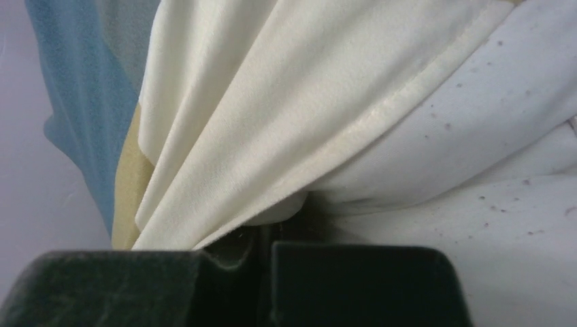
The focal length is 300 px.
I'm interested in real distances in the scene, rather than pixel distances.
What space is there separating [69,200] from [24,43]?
0.984 ft

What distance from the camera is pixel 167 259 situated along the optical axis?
0.033 meters

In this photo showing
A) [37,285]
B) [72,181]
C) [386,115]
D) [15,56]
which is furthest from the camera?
[72,181]

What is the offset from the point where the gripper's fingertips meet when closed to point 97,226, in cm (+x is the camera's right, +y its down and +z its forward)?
(-40.8, 11.2, 48.5)

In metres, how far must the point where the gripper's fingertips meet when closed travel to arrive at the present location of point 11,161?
0.633

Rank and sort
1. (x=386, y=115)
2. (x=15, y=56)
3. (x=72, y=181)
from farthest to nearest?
(x=72, y=181) > (x=15, y=56) > (x=386, y=115)

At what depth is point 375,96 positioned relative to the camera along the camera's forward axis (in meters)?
0.089

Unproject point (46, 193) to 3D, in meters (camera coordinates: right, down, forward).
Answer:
(-0.476, 0.052, 0.572)

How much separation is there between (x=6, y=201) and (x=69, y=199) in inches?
3.62

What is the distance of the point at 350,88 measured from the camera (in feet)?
0.293

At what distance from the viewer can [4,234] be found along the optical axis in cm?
54.2

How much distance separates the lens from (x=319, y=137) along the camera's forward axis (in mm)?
91

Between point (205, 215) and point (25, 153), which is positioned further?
point (25, 153)

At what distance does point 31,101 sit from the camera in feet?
1.777

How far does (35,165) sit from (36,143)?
4.2 centimetres

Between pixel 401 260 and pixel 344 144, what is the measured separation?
0.060 metres

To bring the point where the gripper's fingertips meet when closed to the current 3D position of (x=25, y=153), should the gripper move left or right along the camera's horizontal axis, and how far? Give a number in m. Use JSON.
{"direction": "left", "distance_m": 0.486}

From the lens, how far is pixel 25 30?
0.526 meters

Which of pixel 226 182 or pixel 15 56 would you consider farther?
pixel 15 56

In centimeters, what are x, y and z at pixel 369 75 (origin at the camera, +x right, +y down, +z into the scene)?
(2.4, -2.7, 8.9)

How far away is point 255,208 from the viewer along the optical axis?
0.091 m

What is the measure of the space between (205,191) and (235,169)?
0.011 meters

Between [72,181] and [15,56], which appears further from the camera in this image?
[72,181]

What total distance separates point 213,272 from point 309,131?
0.059m

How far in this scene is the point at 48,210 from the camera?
57.8 centimetres

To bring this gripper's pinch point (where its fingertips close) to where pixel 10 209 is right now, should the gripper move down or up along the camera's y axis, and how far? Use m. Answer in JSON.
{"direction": "down", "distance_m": 0.062}

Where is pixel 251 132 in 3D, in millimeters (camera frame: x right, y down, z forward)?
(-12, -11, 92)
